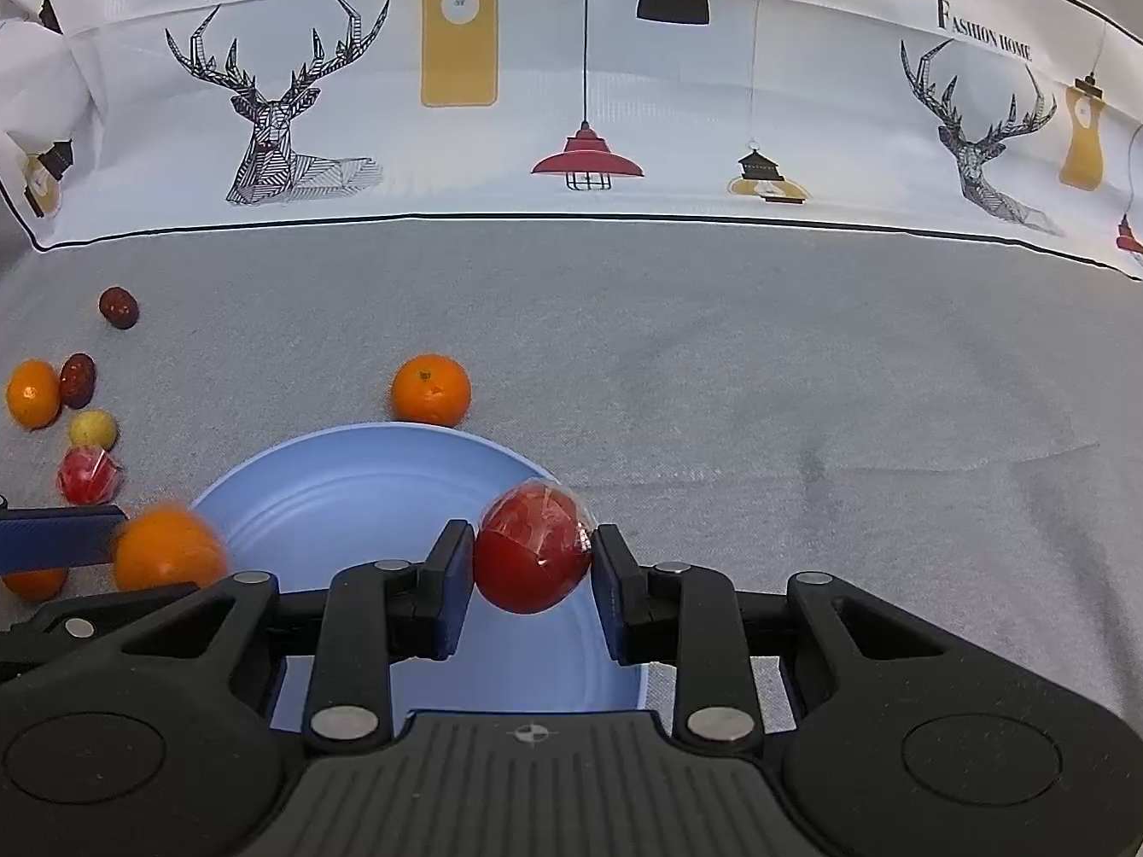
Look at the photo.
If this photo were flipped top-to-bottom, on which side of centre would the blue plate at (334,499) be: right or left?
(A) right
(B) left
(B) left
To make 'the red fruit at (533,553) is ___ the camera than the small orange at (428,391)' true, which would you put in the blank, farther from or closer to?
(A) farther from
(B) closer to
(B) closer to
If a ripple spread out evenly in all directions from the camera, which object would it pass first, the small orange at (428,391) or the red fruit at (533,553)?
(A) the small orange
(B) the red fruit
(B) the red fruit
